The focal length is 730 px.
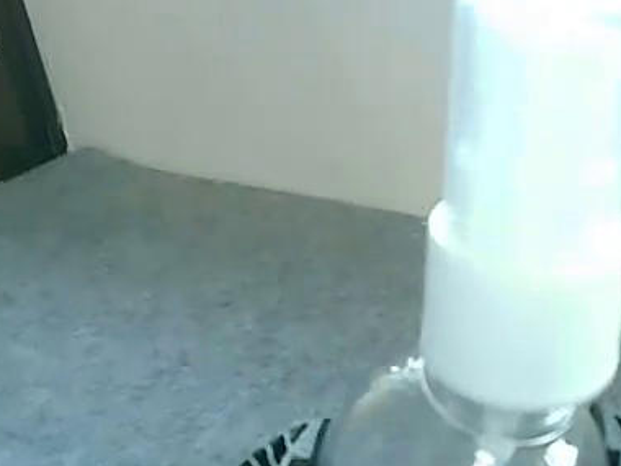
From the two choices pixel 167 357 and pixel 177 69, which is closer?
pixel 167 357

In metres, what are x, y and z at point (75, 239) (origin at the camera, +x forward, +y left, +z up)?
(0.591, 0.175, -0.006)

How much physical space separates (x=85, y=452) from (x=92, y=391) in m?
0.049

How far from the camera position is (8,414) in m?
0.395

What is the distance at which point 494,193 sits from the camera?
79 mm

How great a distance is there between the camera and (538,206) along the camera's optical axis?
76 millimetres

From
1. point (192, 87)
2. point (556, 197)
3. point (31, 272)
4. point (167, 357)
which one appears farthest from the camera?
point (192, 87)

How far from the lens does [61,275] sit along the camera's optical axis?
53.6 centimetres

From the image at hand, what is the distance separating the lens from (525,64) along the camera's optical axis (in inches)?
2.91

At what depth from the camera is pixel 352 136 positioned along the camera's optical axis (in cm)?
56.0

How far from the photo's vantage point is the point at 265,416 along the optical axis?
0.359m

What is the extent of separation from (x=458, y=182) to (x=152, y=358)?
0.362 m

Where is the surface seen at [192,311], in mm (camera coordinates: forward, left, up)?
(465, 72, -49)

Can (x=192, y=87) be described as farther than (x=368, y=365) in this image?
Yes

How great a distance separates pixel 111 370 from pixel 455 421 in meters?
0.352

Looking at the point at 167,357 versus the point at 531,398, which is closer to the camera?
the point at 531,398

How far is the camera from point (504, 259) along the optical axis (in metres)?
0.079

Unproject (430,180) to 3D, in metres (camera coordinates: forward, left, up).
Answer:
(0.530, -0.086, 0.038)

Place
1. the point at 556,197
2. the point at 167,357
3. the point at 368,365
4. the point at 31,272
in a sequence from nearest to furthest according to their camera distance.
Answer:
the point at 556,197, the point at 368,365, the point at 167,357, the point at 31,272

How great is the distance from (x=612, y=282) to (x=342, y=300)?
37.3cm

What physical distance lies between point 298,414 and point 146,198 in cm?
34.3

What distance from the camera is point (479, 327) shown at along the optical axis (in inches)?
3.27

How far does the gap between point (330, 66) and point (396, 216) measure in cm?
11.8
